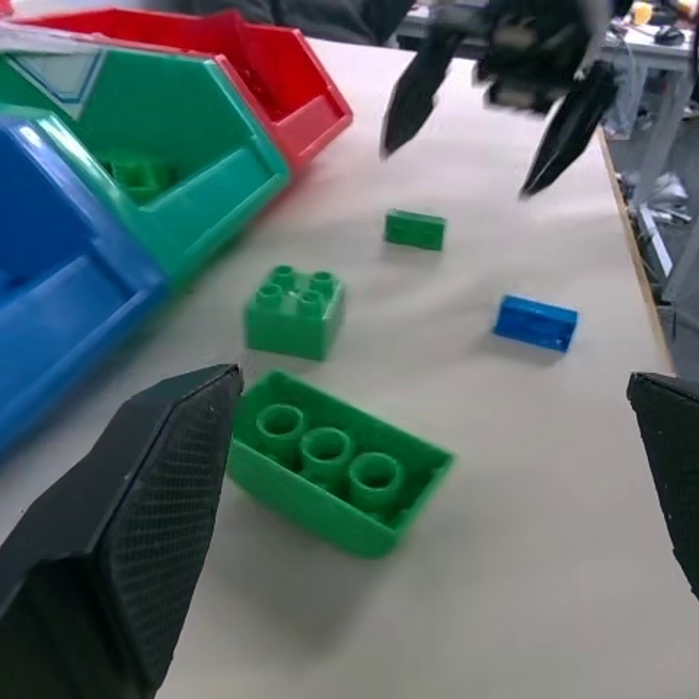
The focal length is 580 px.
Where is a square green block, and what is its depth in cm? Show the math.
Pixel: (316, 459)
Edges: (299, 523), (356, 409)
Span in pixels = sqrt((356 - 299)**2 + (523 - 409)**2) = 127 px
True span ~ 3.5 cm
Distance = focal length * true span / span in pixels = 580 * 3.5 / 127 = 16.0 cm
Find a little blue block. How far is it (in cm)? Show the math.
Pixel: (530, 321)
Edges: (499, 314), (572, 332)
Span in pixels = sqrt((572 - 499)**2 + (332 - 314)**2) = 75 px
True span ~ 3.1 cm
Distance = focal length * true span / span in pixels = 580 * 3.1 / 75 = 24.0 cm
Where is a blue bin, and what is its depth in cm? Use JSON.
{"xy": [41, 283], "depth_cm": 16.2}
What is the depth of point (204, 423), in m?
0.084
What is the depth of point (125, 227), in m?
0.193
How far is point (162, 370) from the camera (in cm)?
20.6
